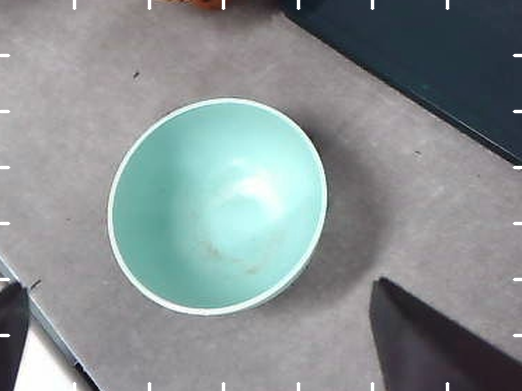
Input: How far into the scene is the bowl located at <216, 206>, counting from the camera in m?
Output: 0.385 metres
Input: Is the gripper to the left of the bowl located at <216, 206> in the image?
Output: Yes
